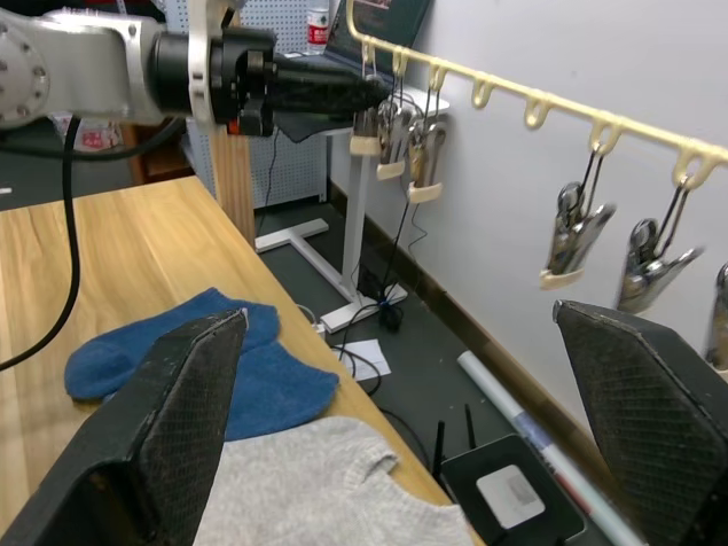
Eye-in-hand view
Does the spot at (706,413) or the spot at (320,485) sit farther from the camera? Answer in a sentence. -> Between the spot at (706,413) and the spot at (320,485), the object deeper in the scene is the spot at (320,485).
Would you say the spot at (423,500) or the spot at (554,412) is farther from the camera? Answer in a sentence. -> As for the spot at (423,500) and the spot at (554,412), the farther away is the spot at (554,412).
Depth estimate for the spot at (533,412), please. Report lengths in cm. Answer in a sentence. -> The depth at the spot at (533,412) is 109.2 centimeters.
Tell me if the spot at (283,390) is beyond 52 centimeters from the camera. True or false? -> False.
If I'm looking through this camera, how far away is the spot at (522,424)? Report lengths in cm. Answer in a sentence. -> The estimated depth of the spot at (522,424) from the camera is 103.9 centimeters.
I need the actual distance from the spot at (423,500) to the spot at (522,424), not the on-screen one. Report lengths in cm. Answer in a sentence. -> Between the spot at (423,500) and the spot at (522,424), the distance is 81.5 centimeters.
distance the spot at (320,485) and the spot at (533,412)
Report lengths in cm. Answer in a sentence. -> Going straight from the spot at (320,485) to the spot at (533,412) covers 91.2 centimeters.
